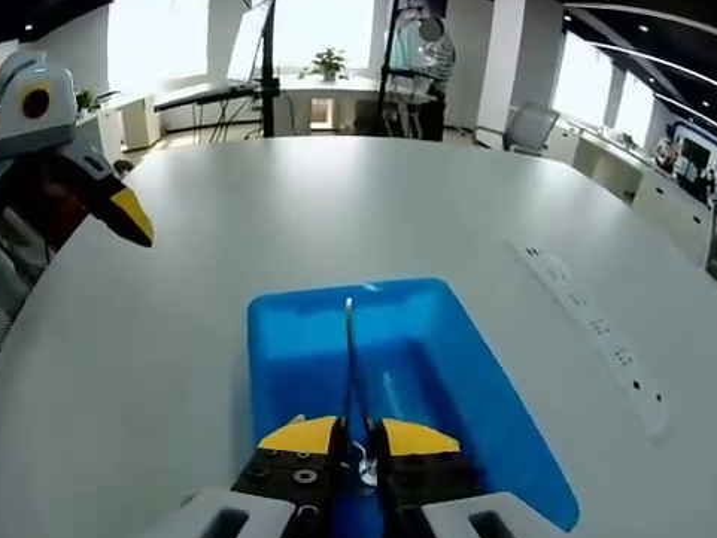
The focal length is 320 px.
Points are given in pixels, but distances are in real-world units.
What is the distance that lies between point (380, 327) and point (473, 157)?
1.936 feet

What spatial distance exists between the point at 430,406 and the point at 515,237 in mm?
273

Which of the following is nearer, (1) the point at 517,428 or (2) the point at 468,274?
(1) the point at 517,428

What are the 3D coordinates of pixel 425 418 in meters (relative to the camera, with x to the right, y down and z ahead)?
(0.040, 0.089, 0.171)

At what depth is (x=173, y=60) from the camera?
2.999 metres

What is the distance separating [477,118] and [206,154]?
4.287m

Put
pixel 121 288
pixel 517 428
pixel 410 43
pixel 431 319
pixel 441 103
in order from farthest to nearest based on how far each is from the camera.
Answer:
1. pixel 441 103
2. pixel 410 43
3. pixel 121 288
4. pixel 431 319
5. pixel 517 428

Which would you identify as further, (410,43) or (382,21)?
(382,21)

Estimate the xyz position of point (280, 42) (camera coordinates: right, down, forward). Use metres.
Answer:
(-0.974, -2.852, 3.123)

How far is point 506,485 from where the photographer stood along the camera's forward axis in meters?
0.121

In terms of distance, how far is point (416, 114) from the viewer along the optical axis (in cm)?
212.7

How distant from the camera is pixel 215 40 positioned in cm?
302.8

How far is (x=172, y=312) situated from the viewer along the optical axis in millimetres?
221

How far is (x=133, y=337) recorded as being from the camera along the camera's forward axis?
0.195 metres

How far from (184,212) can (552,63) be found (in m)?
4.562

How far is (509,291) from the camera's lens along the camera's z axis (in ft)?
0.910

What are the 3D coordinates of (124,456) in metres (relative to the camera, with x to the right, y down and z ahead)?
(-0.140, 0.110, 0.123)

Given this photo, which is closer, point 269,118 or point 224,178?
point 224,178

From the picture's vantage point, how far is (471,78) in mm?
3623

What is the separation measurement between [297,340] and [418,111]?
2337 millimetres

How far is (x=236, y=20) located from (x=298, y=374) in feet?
15.001

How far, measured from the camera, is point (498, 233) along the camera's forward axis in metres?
0.369

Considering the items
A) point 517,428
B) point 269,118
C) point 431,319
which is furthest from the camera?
point 269,118
